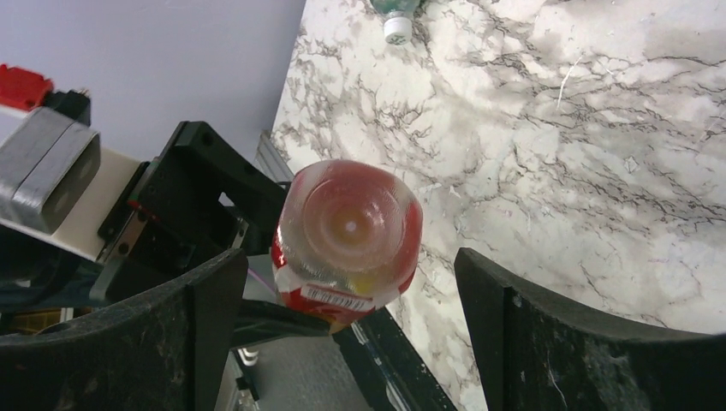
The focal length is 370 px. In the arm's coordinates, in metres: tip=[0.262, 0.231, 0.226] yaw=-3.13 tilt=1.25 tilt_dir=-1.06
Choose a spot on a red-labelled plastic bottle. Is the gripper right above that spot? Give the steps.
Red-labelled plastic bottle: pixel (346, 244)
Going straight down, the gripper lands at: (389, 253)
Gap right in the picture ≈ -0.012 m
Gap up in the picture ≈ 0.004 m
Picture right, in the arm's axes = (cos(yaw), sin(yaw)) = (cos(-3.13), sin(-3.13)) = (-1.000, -0.012)
Picture up, in the arm's axes = (-sin(yaw), cos(yaw)) = (0.012, -1.000)
Move = gap right · picture right + gap up · picture up = -0.012 · (-1.000, -0.012) + 0.004 · (0.012, -1.000) = (0.012, -0.004) m
New position = tip + move = (0.262, 0.231) + (0.012, -0.004) = (0.274, 0.227) m
Length of the move = √(0.012² + (-0.004)²) = 0.013 m
Lined up (within 0.02 m)? 0.013 < 0.02, so yes
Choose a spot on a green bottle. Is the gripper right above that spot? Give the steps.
Green bottle: pixel (396, 20)
Going straight down, the gripper lands at: (389, 253)
Gap right in the picture ≈ -0.153 m
Gap up in the picture ≈ 0.242 m
Picture right, in the arm's axes = (cos(yaw), sin(yaw)) = (cos(-3.13), sin(-3.13)) = (-1.000, -0.012)
Picture up, in the arm's axes = (-sin(yaw), cos(yaw)) = (0.012, -1.000)
Move = gap right · picture right + gap up · picture up = -0.153 · (-1.000, -0.012) + 0.242 · (0.012, -1.000) = (0.156, -0.240) m
New position = tip + move = (0.262, 0.231) + (0.156, -0.240) = (0.418, -0.009) m
Length of the move = √(0.156² + (-0.240)²) = 0.286 m
Lined up (within 0.02 m)? 0.286 ≥ 0.02, so no
